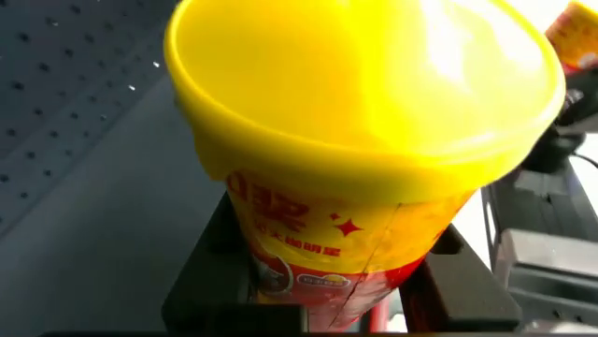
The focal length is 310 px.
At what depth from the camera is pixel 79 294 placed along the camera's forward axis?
22.2 cm

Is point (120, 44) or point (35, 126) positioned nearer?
point (35, 126)

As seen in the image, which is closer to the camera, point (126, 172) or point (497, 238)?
point (126, 172)

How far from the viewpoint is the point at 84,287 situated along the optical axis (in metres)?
0.225

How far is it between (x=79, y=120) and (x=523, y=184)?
0.604 metres

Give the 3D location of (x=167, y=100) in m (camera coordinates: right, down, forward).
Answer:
(-0.153, -0.088, 0.357)

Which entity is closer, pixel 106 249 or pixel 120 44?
pixel 106 249

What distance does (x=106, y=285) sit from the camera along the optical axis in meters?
0.227

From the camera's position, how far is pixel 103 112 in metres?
0.312

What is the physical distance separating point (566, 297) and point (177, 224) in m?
0.492

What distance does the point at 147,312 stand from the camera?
21.9cm

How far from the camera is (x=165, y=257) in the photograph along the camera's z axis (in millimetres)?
243

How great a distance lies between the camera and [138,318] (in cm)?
21.5

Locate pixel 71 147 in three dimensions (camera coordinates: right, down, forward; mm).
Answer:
(-212, -26, 283)

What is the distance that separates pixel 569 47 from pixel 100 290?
1.594 feet

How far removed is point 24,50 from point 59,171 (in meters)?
0.103

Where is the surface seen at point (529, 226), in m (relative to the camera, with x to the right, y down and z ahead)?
(0.340, 0.074, 0.444)

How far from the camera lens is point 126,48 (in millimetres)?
327

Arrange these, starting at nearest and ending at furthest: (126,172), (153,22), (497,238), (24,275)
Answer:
(24,275)
(126,172)
(153,22)
(497,238)

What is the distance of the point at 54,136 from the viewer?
10.53 inches

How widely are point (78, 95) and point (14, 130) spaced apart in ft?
0.204

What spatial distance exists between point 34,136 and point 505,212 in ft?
1.902

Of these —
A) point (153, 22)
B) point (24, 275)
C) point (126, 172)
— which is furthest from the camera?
point (153, 22)
